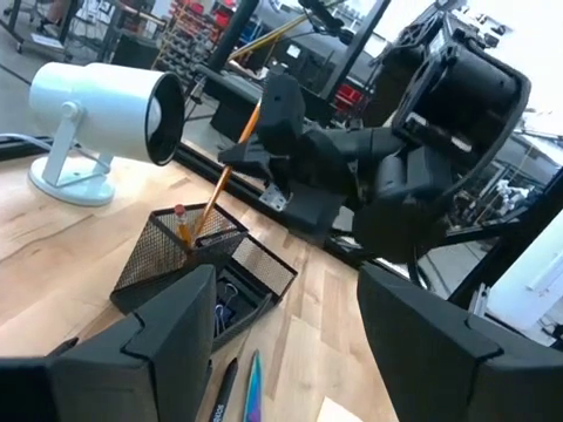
Q: Can you measure the spot at pixel (68, 270) to the spot at pixel (345, 345)? (in cm) Round it.
A: 34 cm
Q: Can you measure the spot at pixel (399, 301) to the spot at pixel (404, 179)? (in cm) Round it.
A: 22 cm
Q: Can you measure the spot at pixel (443, 322) to the spot at pixel (164, 42)? (in cm) Round it.
A: 402 cm
Q: I'm checking: the spot at pixel (68, 270) further than 50 cm from the camera?
A: No
Q: From this vantage point, how far off is the spot at pixel (345, 345)? (in cm) Round it.
A: 49 cm
Q: What distance separates the spot at pixel (399, 301) from the camera? (in cm) Round it.
A: 8 cm
Q: how far behind the spot at pixel (443, 322), depth-wise, is the spot at pixel (416, 33)? (in cm) Round it.
A: 38 cm
